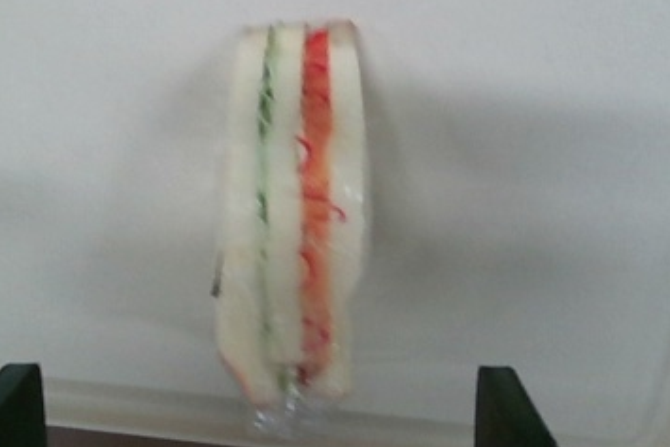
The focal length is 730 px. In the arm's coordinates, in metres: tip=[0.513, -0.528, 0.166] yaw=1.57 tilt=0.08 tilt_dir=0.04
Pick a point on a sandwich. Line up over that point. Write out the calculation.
Sandwich: pixel (295, 215)
Spot straight below the gripper: (282, 230)
Gap right in the picture ≈ 0.004 m
Gap up in the picture ≈ 0.003 m
Picture right, in the arm's axes = (cos(yaw), sin(yaw)) = (cos(1.57), sin(1.57)) = (0.001, 1.000)
Picture up, in the arm's axes = (-sin(yaw), cos(yaw)) = (-1.000, 0.001)
Move = gap right × picture right + gap up × picture up = 0.004 × (0.001, 1.000) + 0.003 × (-1.000, 0.001) = (-0.003, 0.004) m
New position = tip + move = (0.513, -0.528) + (-0.003, 0.004) = (0.510, -0.524) m
Length of the move = √((-0.003)² + 0.004²) = 0.005 m
Lined up to begin with (within 0.02 m)? 0.005 < 0.02, so yes
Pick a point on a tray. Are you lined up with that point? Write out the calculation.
Tray: pixel (53, 55)
Spot straight below the gripper: (282, 230)
Gap right in the picture ≈ -0.098 m
Gap up in the picture ≈ 0.052 m
Picture right, in the arm's axes = (cos(yaw), sin(yaw)) = (cos(1.57), sin(1.57)) = (0.001, 1.000)
Picture up, in the arm's axes = (-sin(yaw), cos(yaw)) = (-1.000, 0.001)
Move = gap right × picture right + gap up × picture up = -0.098 × (0.001, 1.000) + 0.052 × (-1.000, 0.001) = (-0.052, -0.098) m
New position = tip + move = (0.513, -0.528) + (-0.052, -0.098) = (0.461, -0.626) m
Length of the move = √((-0.052)² + (-0.098)²) = 0.111 m
Lined up (within 0.02 m)? 0.111 ≥ 0.02, so no
